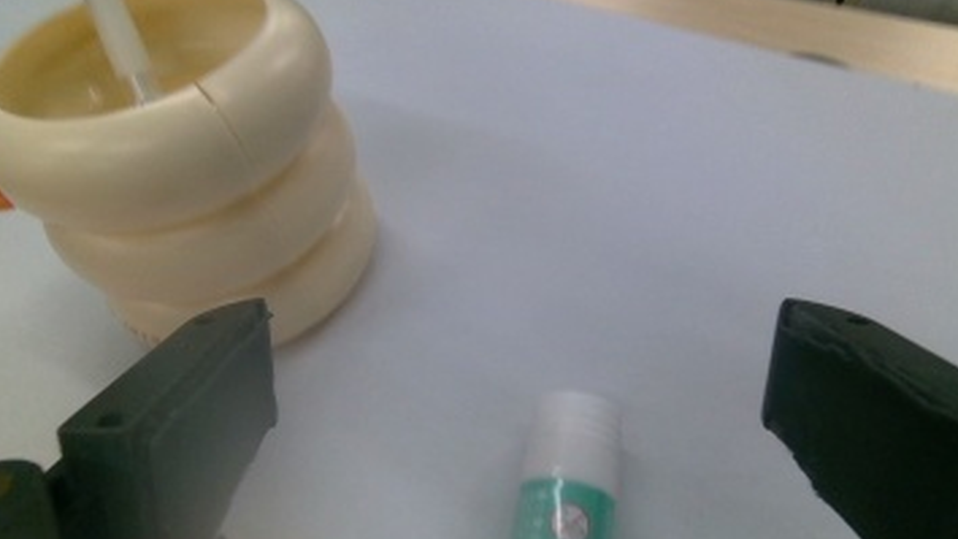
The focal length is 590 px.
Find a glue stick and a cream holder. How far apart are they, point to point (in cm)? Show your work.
Glue stick: at (572, 483), depth ≈ 14.8 cm
Cream holder: at (196, 196), depth ≈ 15.2 cm
Difference across the image ≈ 12.1 cm
Depth difference = 15.2 - 14.8 = 0.4 cm
Straight-line distance = sqrt(difference across the image^2 + depth difference^2) = sqrt(12.1^2 + 0.4^2) = 12.1 cm
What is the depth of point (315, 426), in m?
0.192
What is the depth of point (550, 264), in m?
0.226
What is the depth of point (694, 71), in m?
0.295
